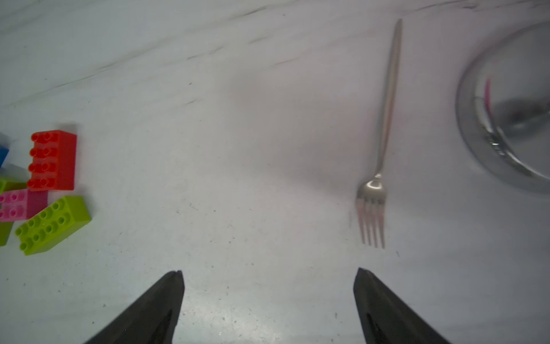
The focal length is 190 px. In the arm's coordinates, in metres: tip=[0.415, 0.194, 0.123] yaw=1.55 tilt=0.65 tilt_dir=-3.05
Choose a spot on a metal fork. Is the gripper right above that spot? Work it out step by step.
Metal fork: pixel (369, 202)
Going straight down, the gripper lands at: (277, 244)
Error right in the image ≈ 0.093 m
Error up in the image ≈ 0.040 m
Image right, in the arm's axes = (cos(yaw), sin(yaw)) = (cos(1.55), sin(1.55)) = (0.021, 1.000)
Image up, in the arm's axes = (-sin(yaw), cos(yaw)) = (-1.000, 0.021)
Move = error right × image right + error up × image up = 0.093 × (0.021, 1.000) + 0.040 × (-1.000, 0.021) = (-0.038, 0.094) m
New position = tip + move = (0.415, 0.194) + (-0.038, 0.094) = (0.377, 0.288) m
Length of the move = √((-0.038)² + 0.094²) = 0.101 m
Lined up (within 0.02 m)? 0.101 ≥ 0.02, so no
